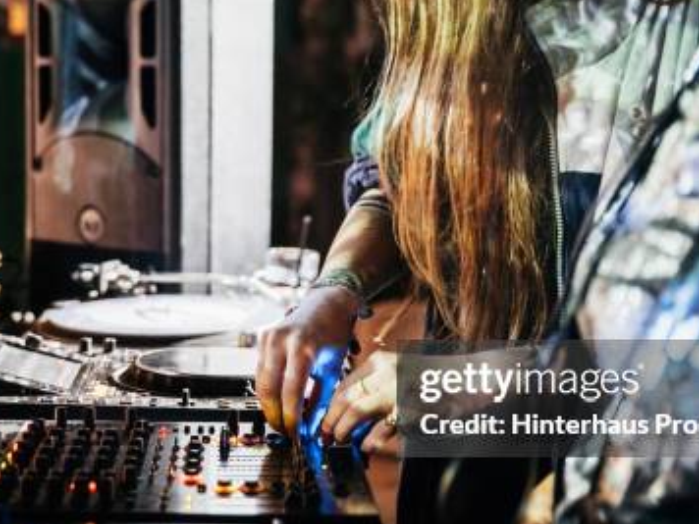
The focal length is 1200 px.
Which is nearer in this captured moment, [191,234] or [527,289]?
[527,289]

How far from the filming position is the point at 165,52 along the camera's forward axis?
7.94 feet

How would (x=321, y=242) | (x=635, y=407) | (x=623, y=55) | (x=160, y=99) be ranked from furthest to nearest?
(x=321, y=242) > (x=160, y=99) > (x=623, y=55) > (x=635, y=407)

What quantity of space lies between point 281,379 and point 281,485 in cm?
19

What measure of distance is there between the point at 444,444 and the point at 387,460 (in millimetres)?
199

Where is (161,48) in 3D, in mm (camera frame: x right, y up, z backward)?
(-380, 434, -2426)

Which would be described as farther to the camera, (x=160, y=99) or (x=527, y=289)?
(x=160, y=99)

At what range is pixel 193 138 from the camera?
2.44 m

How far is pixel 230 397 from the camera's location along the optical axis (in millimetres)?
1505

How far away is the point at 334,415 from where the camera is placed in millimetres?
1233

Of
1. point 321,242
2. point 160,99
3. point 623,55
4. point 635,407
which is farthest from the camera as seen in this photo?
point 321,242

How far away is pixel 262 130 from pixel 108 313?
71 cm

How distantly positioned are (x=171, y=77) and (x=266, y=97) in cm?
27

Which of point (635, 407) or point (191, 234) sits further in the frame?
point (191, 234)

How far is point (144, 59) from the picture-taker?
2.45 meters

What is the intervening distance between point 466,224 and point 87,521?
627 mm

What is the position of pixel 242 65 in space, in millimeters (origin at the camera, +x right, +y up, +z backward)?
(-227, 416, -2546)

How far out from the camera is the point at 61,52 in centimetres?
255

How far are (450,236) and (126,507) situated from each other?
616 millimetres

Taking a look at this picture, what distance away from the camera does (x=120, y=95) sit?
8.20ft

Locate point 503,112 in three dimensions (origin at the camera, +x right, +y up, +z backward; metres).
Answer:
(0.18, 0.17, -1.42)

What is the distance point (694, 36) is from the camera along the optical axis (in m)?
1.25

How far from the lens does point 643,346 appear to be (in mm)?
831
